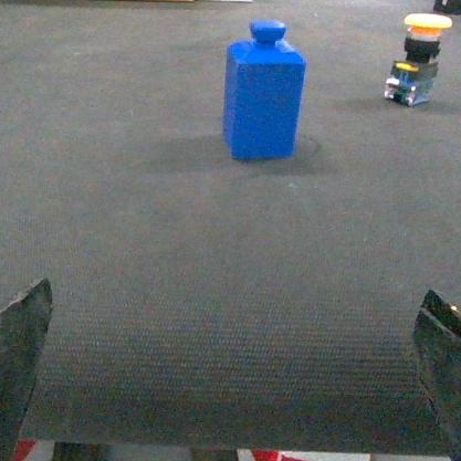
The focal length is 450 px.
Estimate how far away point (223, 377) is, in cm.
18.7
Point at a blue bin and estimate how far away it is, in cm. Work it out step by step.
Position in the image: (265, 71)
Edges: (258, 158), (269, 21)
Apparent size = sqrt((269 - 258)**2 + (158 - 21)**2) = 137 px
Actual size ~ 9.4 cm
Depth = focal length * actual size / apparent size = 450 * 9.4 / 137 = 30.9 cm
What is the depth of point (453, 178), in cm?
31.3
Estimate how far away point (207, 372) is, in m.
0.19
